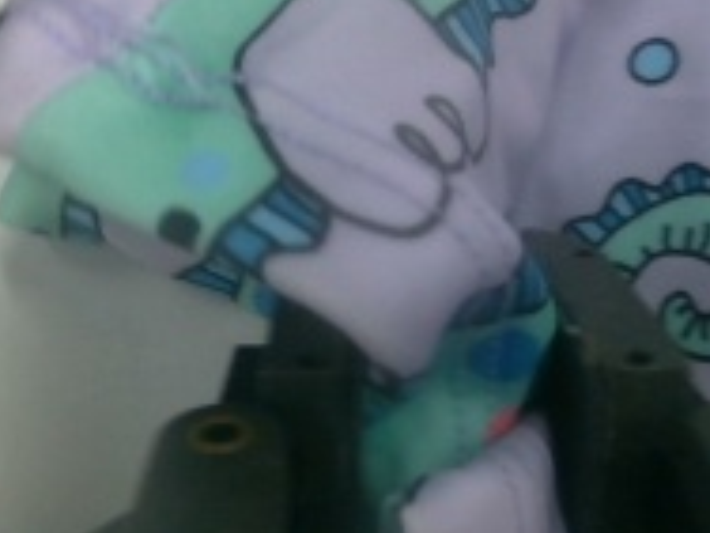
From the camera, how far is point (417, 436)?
3.19 inches

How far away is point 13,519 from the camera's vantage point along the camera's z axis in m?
0.101

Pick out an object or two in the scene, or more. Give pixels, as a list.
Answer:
- cloth (704, 85)

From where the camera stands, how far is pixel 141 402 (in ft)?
0.353

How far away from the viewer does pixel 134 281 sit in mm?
103

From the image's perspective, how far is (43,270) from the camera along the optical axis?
11.2cm

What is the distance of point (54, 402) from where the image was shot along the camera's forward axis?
106 mm

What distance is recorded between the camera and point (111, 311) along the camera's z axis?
0.111m

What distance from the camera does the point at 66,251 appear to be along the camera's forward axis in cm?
11.0
